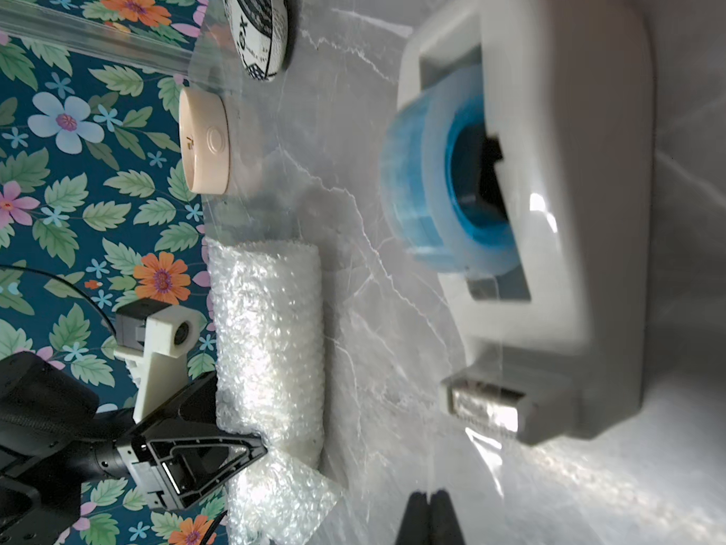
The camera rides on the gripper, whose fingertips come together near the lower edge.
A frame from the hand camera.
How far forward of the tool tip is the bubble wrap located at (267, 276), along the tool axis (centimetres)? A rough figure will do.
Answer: 15 cm
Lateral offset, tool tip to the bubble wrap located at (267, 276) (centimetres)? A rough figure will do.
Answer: left by 10 cm
